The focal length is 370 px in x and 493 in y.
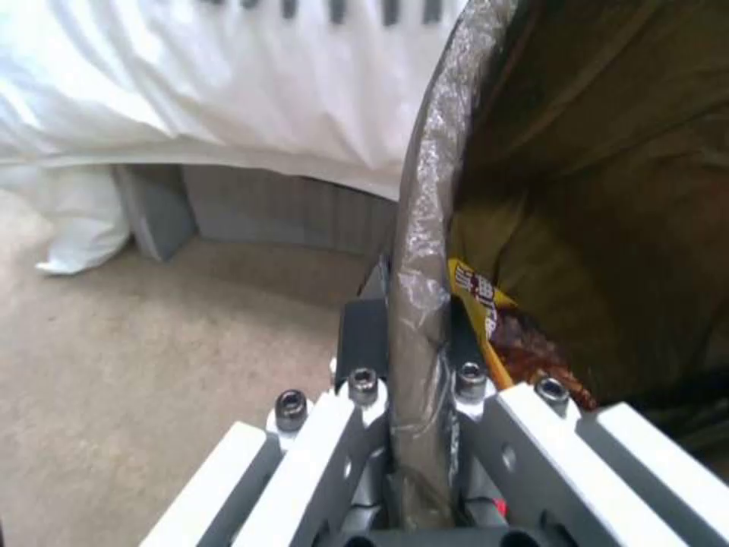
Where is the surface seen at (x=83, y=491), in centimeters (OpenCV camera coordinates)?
(-37.0, 21.6, 49.2)

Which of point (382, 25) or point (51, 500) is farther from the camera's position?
point (51, 500)

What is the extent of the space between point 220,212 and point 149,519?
1.394 feet

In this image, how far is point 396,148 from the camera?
47.0 centimetres

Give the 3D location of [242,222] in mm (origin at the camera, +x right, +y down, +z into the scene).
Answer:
(-245, -78, 761)

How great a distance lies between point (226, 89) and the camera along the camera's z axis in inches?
18.90

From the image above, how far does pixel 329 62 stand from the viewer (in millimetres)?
439

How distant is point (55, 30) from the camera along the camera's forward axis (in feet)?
1.557

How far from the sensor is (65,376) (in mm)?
585

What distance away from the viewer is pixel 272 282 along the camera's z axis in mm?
731

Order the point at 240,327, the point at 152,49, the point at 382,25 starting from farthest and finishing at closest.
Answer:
the point at 240,327 > the point at 152,49 > the point at 382,25

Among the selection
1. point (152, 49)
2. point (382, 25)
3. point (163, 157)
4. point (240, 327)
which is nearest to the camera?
point (382, 25)

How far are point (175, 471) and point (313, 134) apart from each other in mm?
393

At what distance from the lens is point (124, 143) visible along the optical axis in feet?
1.802

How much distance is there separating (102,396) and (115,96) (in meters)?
0.334

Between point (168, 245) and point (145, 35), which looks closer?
point (145, 35)

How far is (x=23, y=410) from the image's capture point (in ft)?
1.807

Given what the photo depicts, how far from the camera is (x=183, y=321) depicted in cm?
66.1

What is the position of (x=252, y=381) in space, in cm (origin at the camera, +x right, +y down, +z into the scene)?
(-17.8, 12.9, 60.0)

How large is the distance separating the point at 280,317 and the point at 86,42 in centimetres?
40.3

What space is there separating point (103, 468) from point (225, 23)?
46.9 centimetres

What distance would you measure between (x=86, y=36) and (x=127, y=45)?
5.4 centimetres
